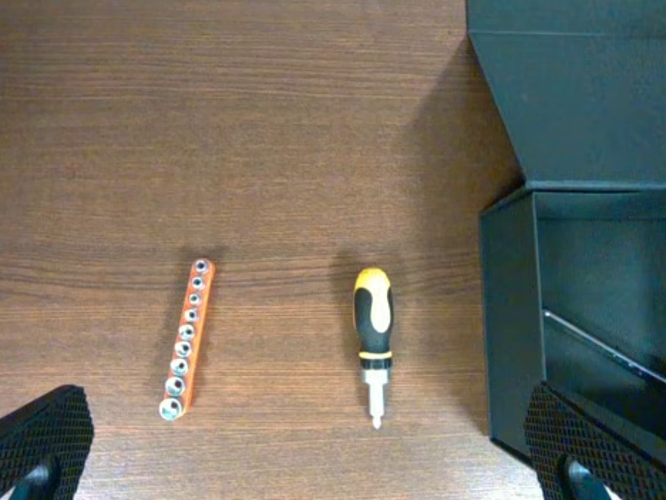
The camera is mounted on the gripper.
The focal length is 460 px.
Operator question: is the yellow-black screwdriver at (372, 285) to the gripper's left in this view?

No

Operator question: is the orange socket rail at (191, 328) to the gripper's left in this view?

Yes

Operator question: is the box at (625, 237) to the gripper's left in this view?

No

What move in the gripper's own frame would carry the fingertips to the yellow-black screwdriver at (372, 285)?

Right 4.5 cm, down 10.7 cm, forward 22.6 cm

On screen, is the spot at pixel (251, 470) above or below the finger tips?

Below

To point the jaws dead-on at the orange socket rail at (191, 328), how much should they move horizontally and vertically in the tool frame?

Left 9.1 cm, down 13.8 cm

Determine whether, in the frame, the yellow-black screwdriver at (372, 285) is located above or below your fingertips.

Above

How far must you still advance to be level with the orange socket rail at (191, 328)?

~21.5 cm

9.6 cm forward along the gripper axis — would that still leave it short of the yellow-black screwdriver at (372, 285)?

Yes

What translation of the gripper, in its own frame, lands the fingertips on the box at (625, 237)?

Right 26.4 cm, down 9.2 cm, forward 27.9 cm

